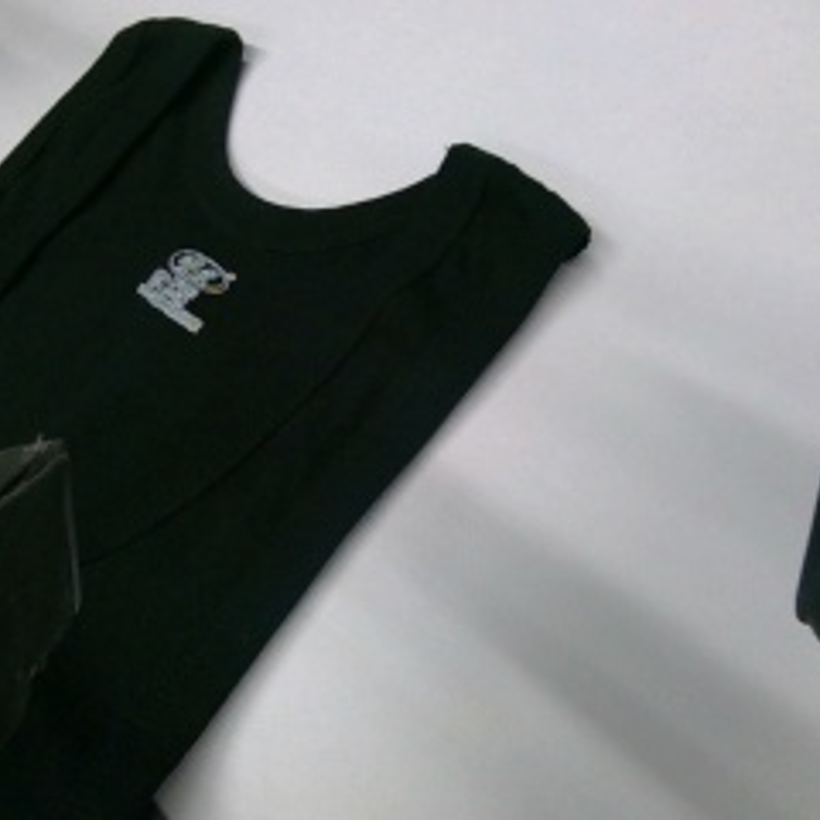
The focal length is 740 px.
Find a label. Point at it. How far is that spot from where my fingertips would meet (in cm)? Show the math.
Where the fingertips would meet: at (419, 467), depth ≈ 11.2 cm
Label: at (186, 288), depth ≈ 22.9 cm
Forward = object depth - fingertip depth = 22.9 - 11.2 = 11.7 cm
Right of the fingertips ≈ -6.2 cm
Down from the fingertips ≈ -4.7 cm
Distance = √(forward² + right² + down²) = √(11.7² + (-6.2)² + (-4.7)²) = 14.1 cm
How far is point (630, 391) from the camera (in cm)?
18.2
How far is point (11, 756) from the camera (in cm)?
17.4
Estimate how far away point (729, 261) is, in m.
0.191
